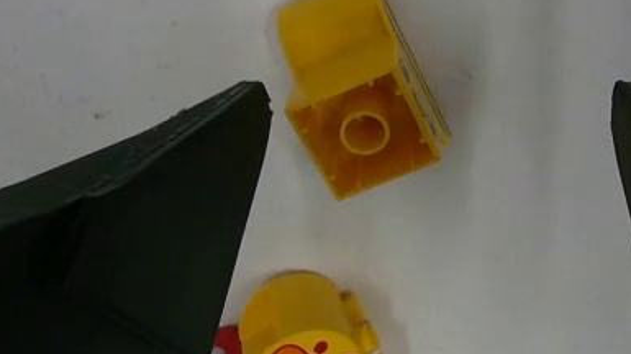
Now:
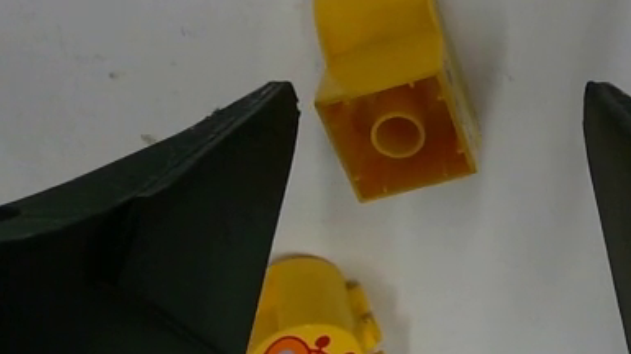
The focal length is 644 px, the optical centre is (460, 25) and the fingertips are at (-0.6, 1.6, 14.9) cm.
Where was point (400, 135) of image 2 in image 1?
[367, 132]
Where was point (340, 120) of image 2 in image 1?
[309, 124]
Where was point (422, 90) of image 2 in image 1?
[381, 88]
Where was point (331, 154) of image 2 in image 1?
[306, 159]
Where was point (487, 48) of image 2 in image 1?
[443, 48]
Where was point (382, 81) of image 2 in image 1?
[344, 83]
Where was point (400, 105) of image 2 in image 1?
[363, 104]
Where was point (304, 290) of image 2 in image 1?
[299, 303]
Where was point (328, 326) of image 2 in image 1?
[325, 332]
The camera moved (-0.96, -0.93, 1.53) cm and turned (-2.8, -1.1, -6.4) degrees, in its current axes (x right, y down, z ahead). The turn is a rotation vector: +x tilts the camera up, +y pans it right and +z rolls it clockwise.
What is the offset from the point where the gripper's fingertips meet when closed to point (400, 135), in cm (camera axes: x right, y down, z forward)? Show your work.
In image 1: (367, 132)
Lens distortion: small
Corrected for the turn = (367, 132) rotated by (2.8, 1.1, 6.4) degrees = (371, 89)
Shift in y = 89 − 135 = -46 px
Pixels from centre = 89 − 25 = 64 px
Depth = (focal length × move down − pixels from centre × move ahead) / shift = (644 × (-0.93) − 64 × 1.53) / (-46) = (-598.92 − 97.92) / (-46) = -696.84 / (-46) = 15.1 cm
Right of the camera = (x − centre x) × depth / focal length = (400 − 460) × 15.1 / 644 = -1.4 cm
Down from the camera = (y − centre y) × depth / focal length = (135 − 25) × 15.1 / 644 = 2.6 cm
From the fingertips = (right, down, depth) − fingertips = (-1.4, 2.6, 15.1) − (-0.6, 1.6, 14.9) = (-0.8, 1.0, 0.2) cm
Between the fingers? yes
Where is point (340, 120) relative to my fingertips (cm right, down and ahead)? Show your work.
In image 1: (309, 124)
Lens distortion: small
Corrected for the turn = (309, 124) rotated by (2.8, 1.1, 6.4) degrees = (315, 75)
Shift in y = 75 − 120 = -45 px
Pixels from centre = 75 − 25 = 50 px
Depth = (focal length × move down − pixels from centre × move ahead) / shift = (644 × (-0.93) − 50 × 1.53) / (-45) = (-598.92 − 76.5) / (-45) = -675.42 / (-45) = 15.0 cm
Right of the camera = (x − centre x) × depth / focal length = (340 − 460) × 15.0 / 644 = -2.8 cm
Down from the camera = (y − centre y) × depth / focal length = (120 − 25) × 15.0 / 644 = 2.2 cm
From the fingertips = (right, down, depth) − fingertips = (-2.8, 2.2, 15.0) − (-0.6, 1.6, 14.9) = (-2.2, 0.6, 0.1) cm
Between the fingers? maybe
